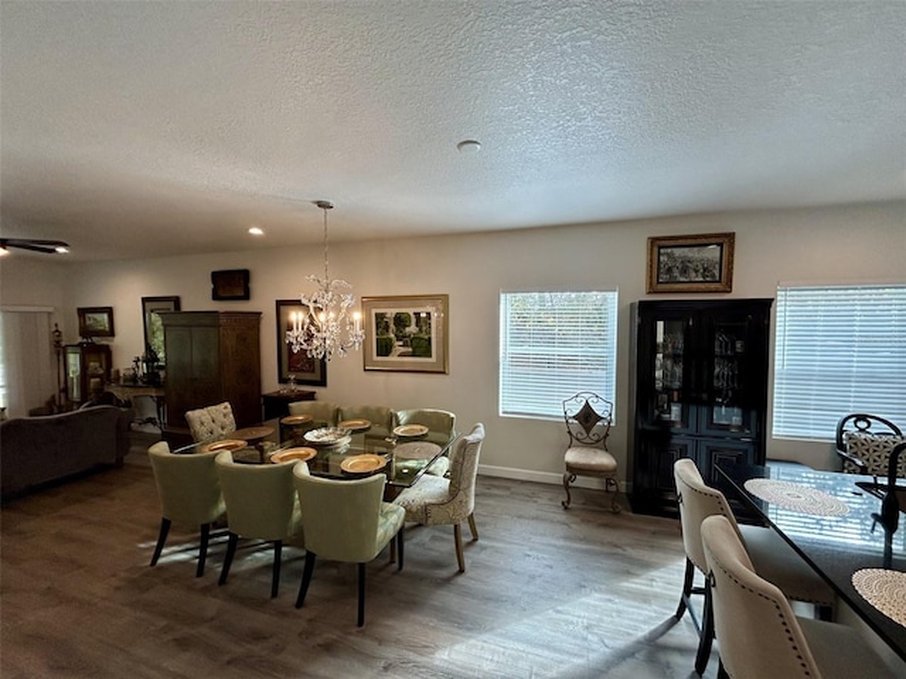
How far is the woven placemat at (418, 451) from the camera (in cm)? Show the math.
Edges: (394, 449), (440, 451)
True size ≈ 36.9 cm
Size in the image = √((440 - 394)² + (451 - 449)²) = 46 px
Focal length ≈ 360 px
Distance from the camera = focal length × true size / size in the image = 360 × 36.9 / 46 = 288.8 cm
